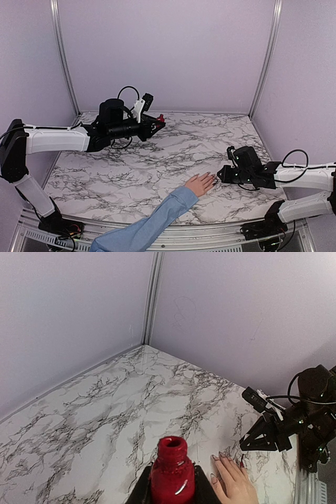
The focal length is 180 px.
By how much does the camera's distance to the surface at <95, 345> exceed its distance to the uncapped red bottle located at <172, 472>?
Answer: ~51.2 centimetres
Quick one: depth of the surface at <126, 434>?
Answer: ~38.9 centimetres
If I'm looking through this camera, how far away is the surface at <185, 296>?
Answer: ~65.5 centimetres
